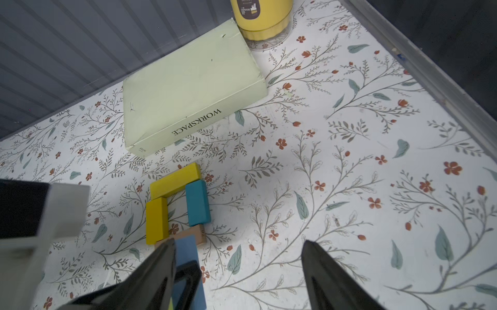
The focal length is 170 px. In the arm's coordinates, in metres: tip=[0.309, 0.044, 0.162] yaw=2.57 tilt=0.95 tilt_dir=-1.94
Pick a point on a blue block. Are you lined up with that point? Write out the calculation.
Blue block: at (197, 202)
Spot straight below the gripper: (273, 247)
Gap right in the picture ≈ -0.108 m
Gap up in the picture ≈ 0.054 m
Picture right, in the arm's axes = (cos(yaw), sin(yaw)) = (cos(2.57), sin(2.57)) = (-0.841, 0.541)
Picture up, in the arm's axes = (-sin(yaw), cos(yaw)) = (-0.541, -0.841)
Move = gap right · picture right + gap up · picture up = -0.108 · (-0.841, 0.541) + 0.054 · (-0.541, -0.841) = (0.062, -0.104) m
Goal = tip + move = (0.309, 0.044) + (0.062, -0.104) = (0.371, -0.060) m
Distance to move = √(0.062² + (-0.104)²) = 0.121 m
Lined up (within 0.02 m)? 0.121 ≥ 0.02, so no
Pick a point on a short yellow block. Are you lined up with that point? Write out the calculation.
Short yellow block: at (156, 209)
Spot straight below the gripper: (273, 247)
Gap right in the picture ≈ -0.180 m
Gap up in the picture ≈ 0.048 m
Picture right, in the arm's axes = (cos(yaw), sin(yaw)) = (cos(2.57), sin(2.57)) = (-0.841, 0.541)
Picture up, in the arm's axes = (-sin(yaw), cos(yaw)) = (-0.541, -0.841)
Move = gap right · picture right + gap up · picture up = -0.180 · (-0.841, 0.541) + 0.048 · (-0.541, -0.841) = (0.125, -0.138) m
Goal = tip + move = (0.309, 0.044) + (0.125, -0.138) = (0.434, -0.094) m
Distance to move = √(0.125² + (-0.138)²) = 0.186 m
Lined up (within 0.02 m)? 0.186 ≥ 0.02, so no
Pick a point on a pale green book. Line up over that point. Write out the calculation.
Pale green book: at (202, 82)
Spot straight below the gripper: (273, 247)
Gap right in the picture ≈ -0.103 m
Gap up in the picture ≈ 0.251 m
Picture right, in the arm's axes = (cos(yaw), sin(yaw)) = (cos(2.57), sin(2.57)) = (-0.841, 0.541)
Picture up, in the arm's axes = (-sin(yaw), cos(yaw)) = (-0.541, -0.841)
Move = gap right · picture right + gap up · picture up = -0.103 · (-0.841, 0.541) + 0.251 · (-0.541, -0.841) = (-0.049, -0.267) m
Goal = tip + move = (0.309, 0.044) + (-0.049, -0.267) = (0.260, -0.223) m
Distance to move = √((-0.049)² + (-0.267)²) = 0.271 m
Lined up already (within 0.02 m)? 0.271 ≥ 0.02, so no
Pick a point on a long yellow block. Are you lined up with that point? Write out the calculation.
Long yellow block: at (166, 186)
Spot straight below the gripper: (273, 247)
Gap right in the picture ≈ -0.168 m
Gap up in the picture ≈ 0.082 m
Picture right, in the arm's axes = (cos(yaw), sin(yaw)) = (cos(2.57), sin(2.57)) = (-0.841, 0.541)
Picture up, in the arm's axes = (-sin(yaw), cos(yaw)) = (-0.541, -0.841)
Move = gap right · picture right + gap up · picture up = -0.168 · (-0.841, 0.541) + 0.082 · (-0.541, -0.841) = (0.097, -0.160) m
Goal = tip + move = (0.309, 0.044) + (0.097, -0.160) = (0.406, -0.116) m
Distance to move = √(0.097² + (-0.160)²) = 0.187 m
Lined up (within 0.02 m)? 0.187 ≥ 0.02, so no
